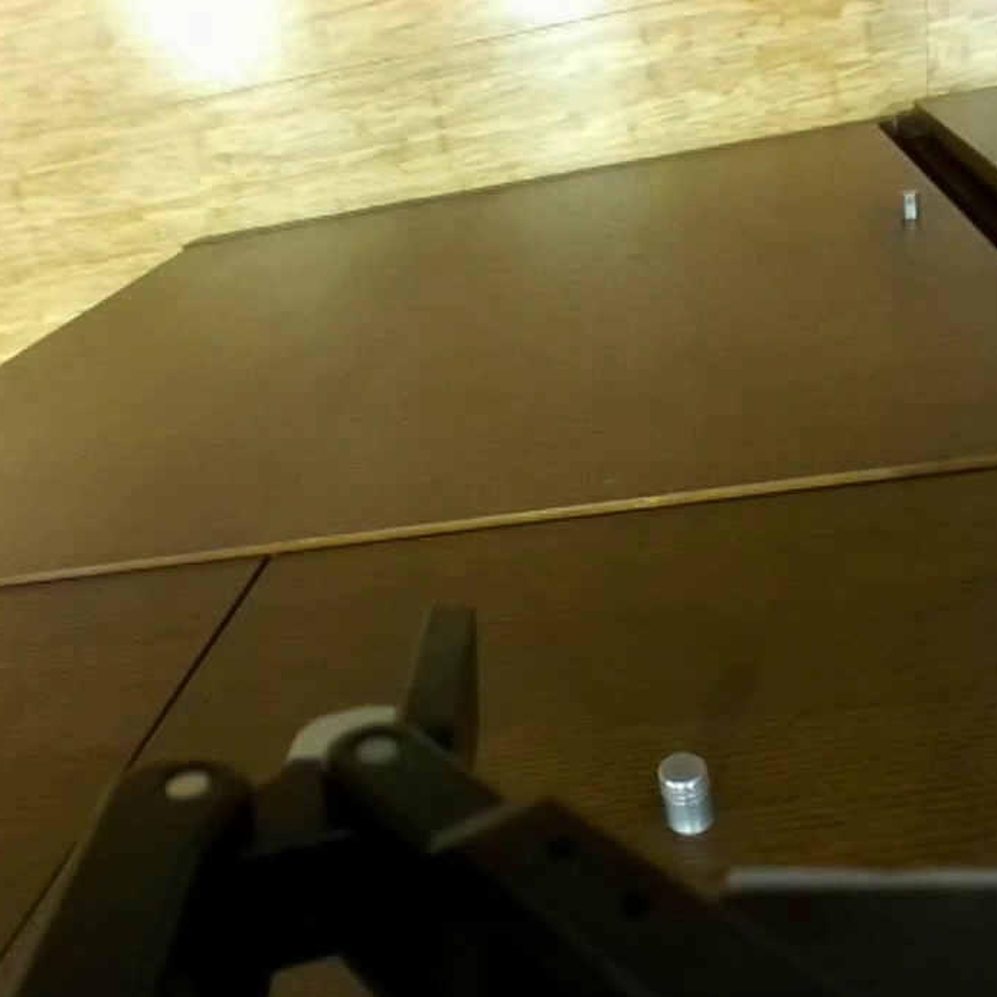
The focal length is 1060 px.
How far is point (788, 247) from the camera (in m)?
0.68
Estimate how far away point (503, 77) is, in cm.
103.4
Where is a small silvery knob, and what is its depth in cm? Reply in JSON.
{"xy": [687, 797], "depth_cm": 25.2}
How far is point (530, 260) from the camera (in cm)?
78.5
